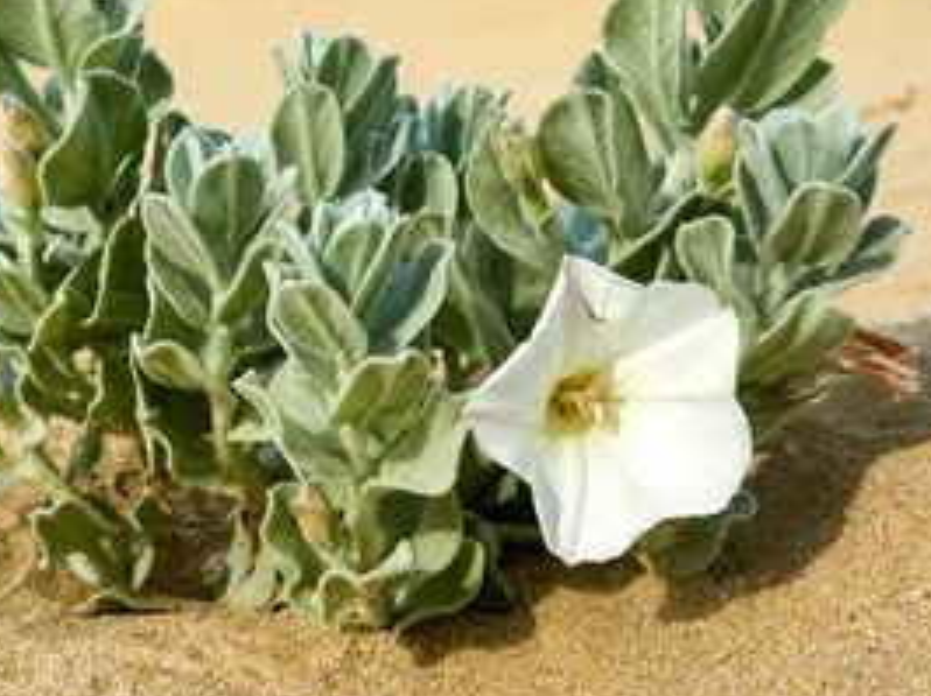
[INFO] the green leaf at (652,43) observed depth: 28cm.
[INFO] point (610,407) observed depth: 26cm.
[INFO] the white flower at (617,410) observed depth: 26cm.
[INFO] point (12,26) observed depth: 30cm.
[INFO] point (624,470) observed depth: 25cm.
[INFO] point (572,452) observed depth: 25cm.
